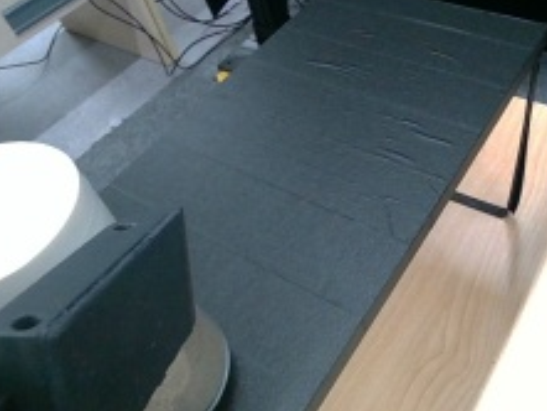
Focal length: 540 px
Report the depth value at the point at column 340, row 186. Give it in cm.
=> 29.5 cm
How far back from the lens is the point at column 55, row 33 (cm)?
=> 225.4 cm
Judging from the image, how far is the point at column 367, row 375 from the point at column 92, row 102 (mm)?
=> 1636 mm
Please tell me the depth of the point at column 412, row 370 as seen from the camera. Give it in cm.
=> 45.8 cm
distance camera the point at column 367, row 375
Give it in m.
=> 0.467 m
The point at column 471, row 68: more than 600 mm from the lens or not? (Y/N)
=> N
